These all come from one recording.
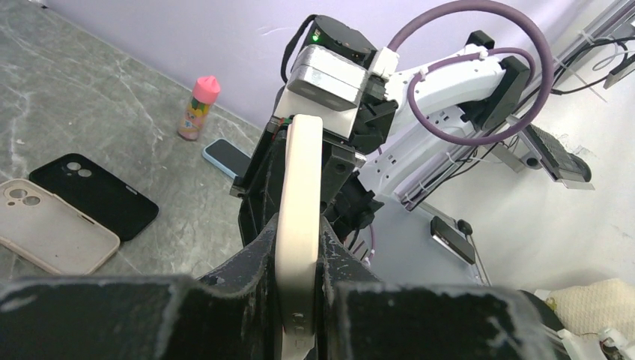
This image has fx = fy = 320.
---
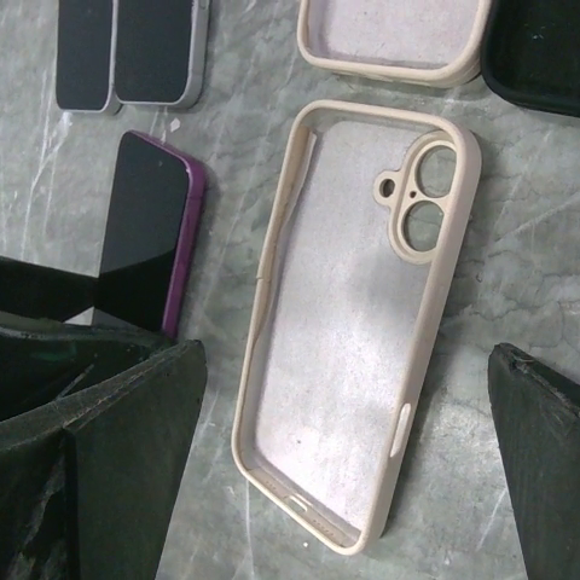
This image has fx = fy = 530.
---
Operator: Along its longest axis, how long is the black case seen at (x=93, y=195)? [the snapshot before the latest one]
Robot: 15.7 cm
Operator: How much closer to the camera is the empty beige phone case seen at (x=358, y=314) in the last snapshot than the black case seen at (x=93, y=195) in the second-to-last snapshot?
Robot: 25.7 cm
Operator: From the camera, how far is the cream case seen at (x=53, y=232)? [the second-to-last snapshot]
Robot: 38.6 cm
